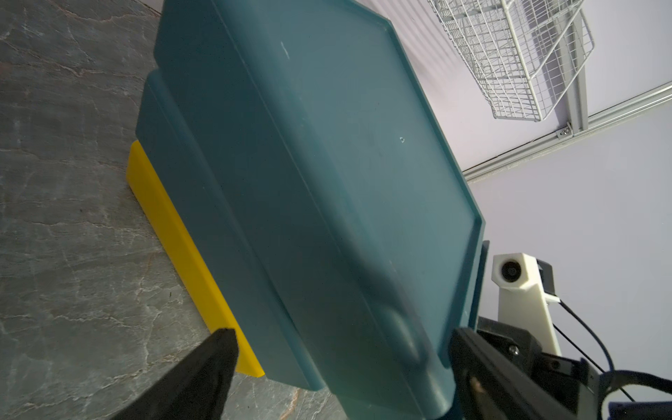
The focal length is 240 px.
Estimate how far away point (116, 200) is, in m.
0.220
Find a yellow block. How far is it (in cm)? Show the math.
Pixel: (143, 180)
Endpoints: (129, 154), (249, 374)
Apparent size = √((249 - 129)² + (374 - 154)²) = 251 px
Actual size ≈ 19.7 cm
Distance = focal length · actual size / apparent size = 240 · 19.7 / 251 = 18.8 cm
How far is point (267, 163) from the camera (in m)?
0.099
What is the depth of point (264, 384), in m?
0.258
